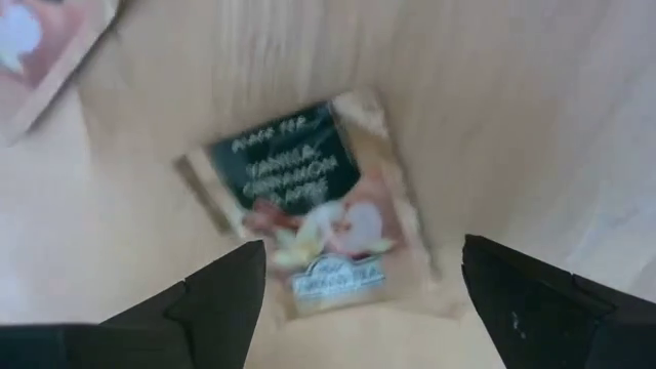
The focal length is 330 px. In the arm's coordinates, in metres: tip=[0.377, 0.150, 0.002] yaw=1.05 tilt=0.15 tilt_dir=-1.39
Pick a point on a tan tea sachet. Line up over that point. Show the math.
Tan tea sachet: pixel (319, 221)
Where the gripper would land: (361, 245)
Offset right in the image: about -0.014 m
Offset up in the image: about 0.010 m
Image right, in the arm's axes = (cos(yaw), sin(yaw)) = (cos(1.05), sin(1.05)) = (0.498, 0.867)
Image up, in the arm's axes = (-sin(yaw), cos(yaw)) = (-0.867, 0.498)
Move = offset right * image right + offset up * image up = -0.014 * (0.498, 0.867) + 0.010 * (-0.867, 0.498) = (-0.016, -0.007) m
Target = tip + move = (0.377, 0.150) + (-0.016, -0.007) = (0.361, 0.143) m
Length of the move = sqrt((-0.016)^2 + (-0.007)^2) = 0.017 m
Already lined up (within 0.02 m)? 0.017 < 0.02, so yes
